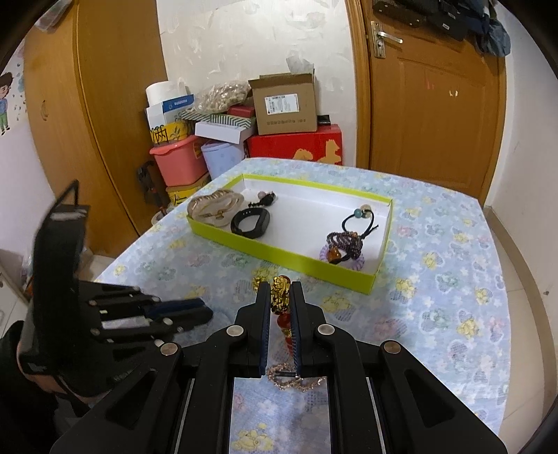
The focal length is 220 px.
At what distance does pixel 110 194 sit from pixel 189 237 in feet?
2.206

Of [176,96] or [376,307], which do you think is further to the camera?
[176,96]

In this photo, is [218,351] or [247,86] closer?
[218,351]

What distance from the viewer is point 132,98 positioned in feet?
2.127

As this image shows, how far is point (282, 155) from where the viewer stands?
0.865 meters

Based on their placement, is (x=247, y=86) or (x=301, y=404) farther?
(x=247, y=86)

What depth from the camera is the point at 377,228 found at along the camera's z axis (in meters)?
0.281

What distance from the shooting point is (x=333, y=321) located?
191 millimetres

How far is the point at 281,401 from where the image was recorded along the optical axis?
5.47 inches

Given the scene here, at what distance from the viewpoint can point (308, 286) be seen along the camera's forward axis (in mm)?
229

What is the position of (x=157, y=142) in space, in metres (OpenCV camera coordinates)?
(-0.544, -0.416, 0.797)

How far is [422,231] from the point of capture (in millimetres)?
265

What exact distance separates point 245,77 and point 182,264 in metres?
0.940

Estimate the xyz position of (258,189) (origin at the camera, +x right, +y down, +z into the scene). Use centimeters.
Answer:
(-3.6, -8.5, 40.0)

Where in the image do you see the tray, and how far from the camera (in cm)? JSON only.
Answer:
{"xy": [279, 251], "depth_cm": 23.4}

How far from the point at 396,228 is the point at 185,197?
872mm

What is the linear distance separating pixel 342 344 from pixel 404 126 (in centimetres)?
104.5

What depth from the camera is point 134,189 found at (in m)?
0.776
